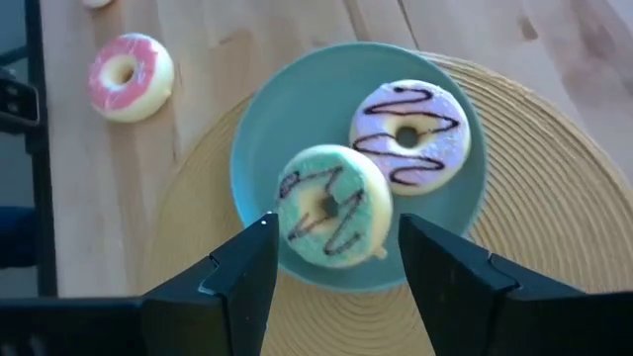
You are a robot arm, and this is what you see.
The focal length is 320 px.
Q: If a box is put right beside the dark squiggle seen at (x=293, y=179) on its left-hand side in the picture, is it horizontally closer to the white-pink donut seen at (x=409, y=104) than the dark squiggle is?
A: No
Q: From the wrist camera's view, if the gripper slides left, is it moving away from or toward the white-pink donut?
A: Away from
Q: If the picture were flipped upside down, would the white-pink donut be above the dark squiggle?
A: No
